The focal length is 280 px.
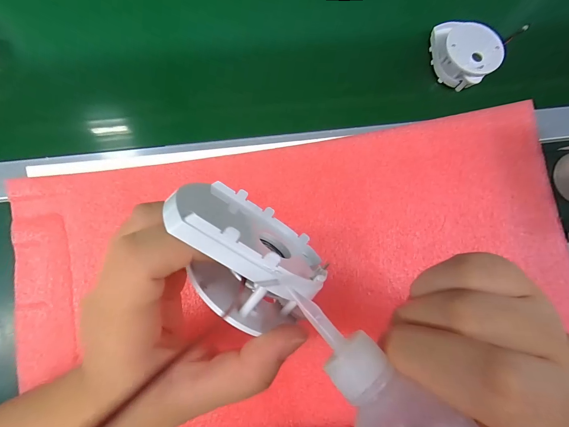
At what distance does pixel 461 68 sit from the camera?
0.983 feet

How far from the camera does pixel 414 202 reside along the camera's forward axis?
0.928ft

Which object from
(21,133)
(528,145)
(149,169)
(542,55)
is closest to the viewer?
(149,169)

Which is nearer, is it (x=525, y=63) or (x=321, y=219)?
(x=321, y=219)

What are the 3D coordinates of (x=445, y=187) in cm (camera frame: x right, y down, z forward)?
(16.6, -2.7, 28.7)

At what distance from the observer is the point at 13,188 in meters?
0.253

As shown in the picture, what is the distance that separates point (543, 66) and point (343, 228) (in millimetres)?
619

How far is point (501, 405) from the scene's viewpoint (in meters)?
0.068

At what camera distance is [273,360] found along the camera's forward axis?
10.8 cm

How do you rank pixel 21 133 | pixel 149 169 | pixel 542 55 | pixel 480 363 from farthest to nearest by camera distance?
1. pixel 21 133
2. pixel 542 55
3. pixel 149 169
4. pixel 480 363

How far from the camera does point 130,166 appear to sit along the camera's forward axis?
268mm

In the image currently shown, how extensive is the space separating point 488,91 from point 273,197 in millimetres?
722

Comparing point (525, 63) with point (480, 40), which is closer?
point (480, 40)

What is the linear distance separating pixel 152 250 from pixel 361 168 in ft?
0.776

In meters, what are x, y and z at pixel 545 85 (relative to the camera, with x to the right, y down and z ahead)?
(0.510, -0.250, 0.545)

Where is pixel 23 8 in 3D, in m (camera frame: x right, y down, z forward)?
(-0.578, -0.454, 0.618)

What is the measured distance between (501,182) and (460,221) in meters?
0.061

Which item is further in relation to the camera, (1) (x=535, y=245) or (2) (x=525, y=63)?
(2) (x=525, y=63)

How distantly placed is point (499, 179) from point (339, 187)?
167mm

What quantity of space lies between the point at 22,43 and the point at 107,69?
174mm

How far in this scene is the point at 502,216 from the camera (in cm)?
28.4

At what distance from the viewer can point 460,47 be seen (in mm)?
298

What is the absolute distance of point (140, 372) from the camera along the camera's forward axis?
0.104 metres
